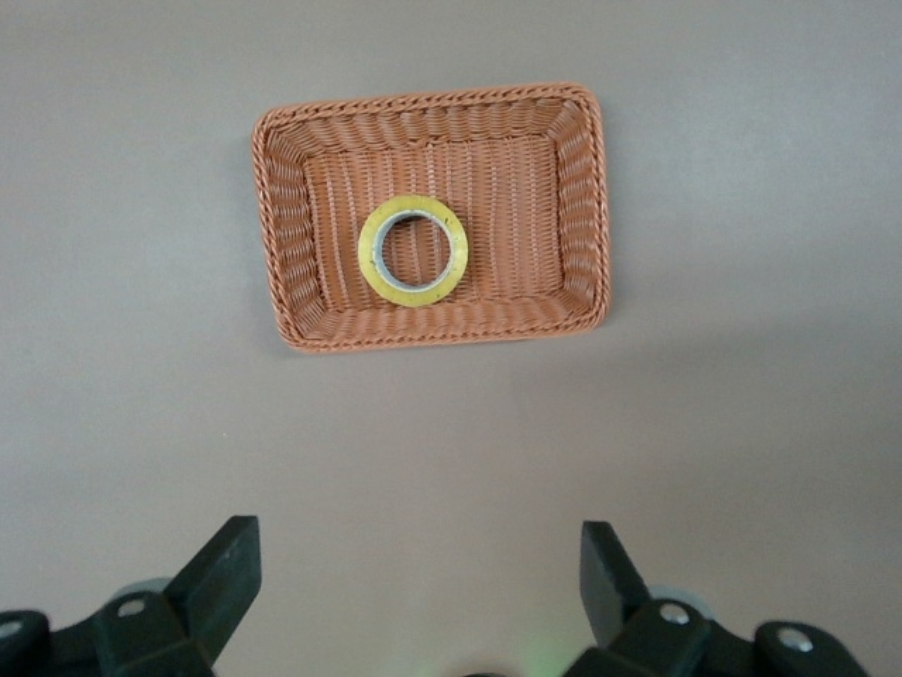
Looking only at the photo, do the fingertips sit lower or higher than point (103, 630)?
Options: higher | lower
higher
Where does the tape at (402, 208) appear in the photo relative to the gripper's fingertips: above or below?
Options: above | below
above
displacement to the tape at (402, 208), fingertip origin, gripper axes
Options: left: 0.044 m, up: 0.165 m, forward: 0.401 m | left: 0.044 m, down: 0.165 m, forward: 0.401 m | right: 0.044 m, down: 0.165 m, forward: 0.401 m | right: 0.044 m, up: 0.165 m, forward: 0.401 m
left: 0.044 m, up: 0.165 m, forward: 0.401 m
